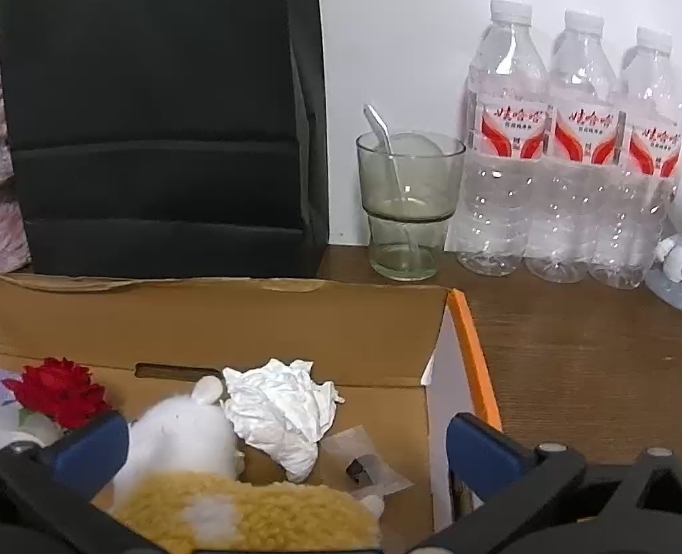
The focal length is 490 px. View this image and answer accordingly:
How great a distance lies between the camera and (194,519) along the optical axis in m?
0.148

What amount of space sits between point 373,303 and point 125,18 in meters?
0.255

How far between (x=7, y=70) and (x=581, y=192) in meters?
0.478

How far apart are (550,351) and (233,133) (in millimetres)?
264

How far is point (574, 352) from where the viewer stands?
0.324 metres

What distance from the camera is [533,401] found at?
11.14 inches

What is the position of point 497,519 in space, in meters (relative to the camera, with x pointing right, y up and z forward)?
(0.025, -0.036, 0.065)

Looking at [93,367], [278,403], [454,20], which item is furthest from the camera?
[454,20]

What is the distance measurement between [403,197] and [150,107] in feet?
0.644

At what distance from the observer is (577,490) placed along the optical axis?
7.8 cm

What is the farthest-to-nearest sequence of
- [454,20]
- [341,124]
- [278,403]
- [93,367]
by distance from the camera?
[341,124] → [454,20] → [93,367] → [278,403]

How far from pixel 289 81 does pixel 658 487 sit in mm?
281

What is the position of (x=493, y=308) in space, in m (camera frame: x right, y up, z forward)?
(0.119, -0.024, 0.371)

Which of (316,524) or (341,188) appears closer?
(316,524)

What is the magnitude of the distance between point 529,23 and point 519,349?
24.4 cm

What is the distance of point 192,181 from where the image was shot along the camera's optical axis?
0.336m

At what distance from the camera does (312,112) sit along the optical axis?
35.0 cm

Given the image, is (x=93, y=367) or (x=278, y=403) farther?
(x=93, y=367)

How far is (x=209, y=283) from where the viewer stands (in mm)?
263

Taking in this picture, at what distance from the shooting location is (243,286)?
26.3 cm

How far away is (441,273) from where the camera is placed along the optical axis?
16.47 inches

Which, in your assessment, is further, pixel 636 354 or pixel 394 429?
pixel 636 354

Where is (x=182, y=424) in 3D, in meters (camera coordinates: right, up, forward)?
(-0.067, -0.063, 0.196)
